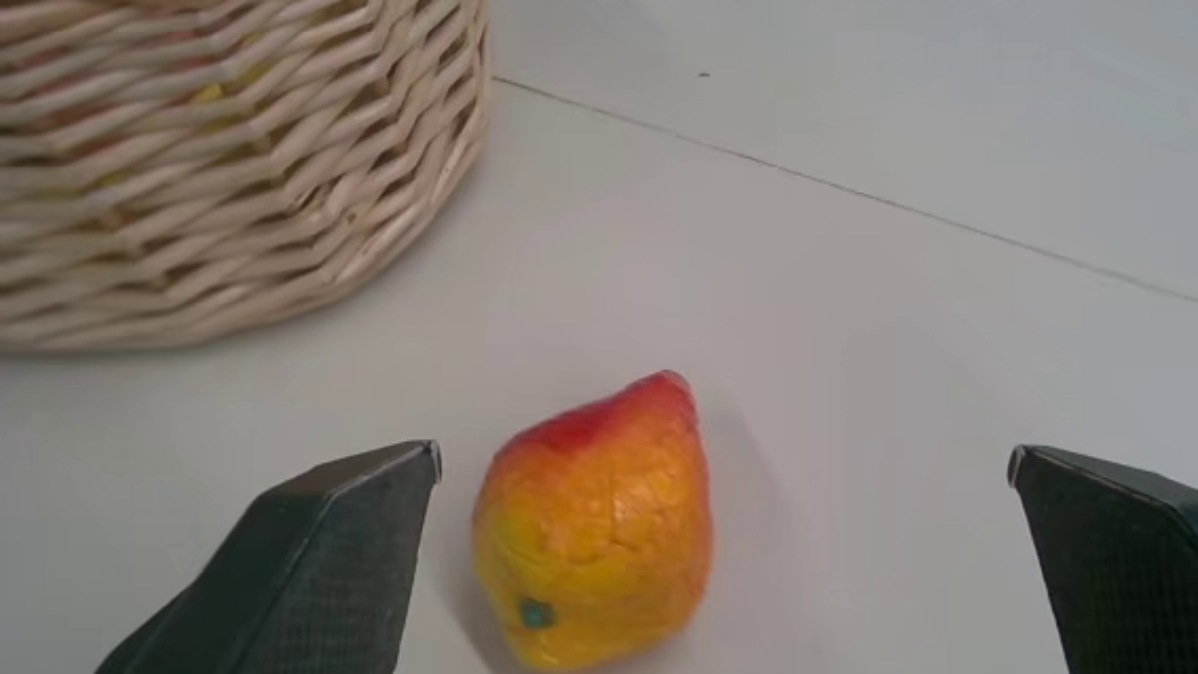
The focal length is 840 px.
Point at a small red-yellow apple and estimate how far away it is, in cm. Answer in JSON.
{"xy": [594, 527], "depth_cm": 15.2}
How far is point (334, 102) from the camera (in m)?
0.190
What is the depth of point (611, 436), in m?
0.161
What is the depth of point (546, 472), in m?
0.157
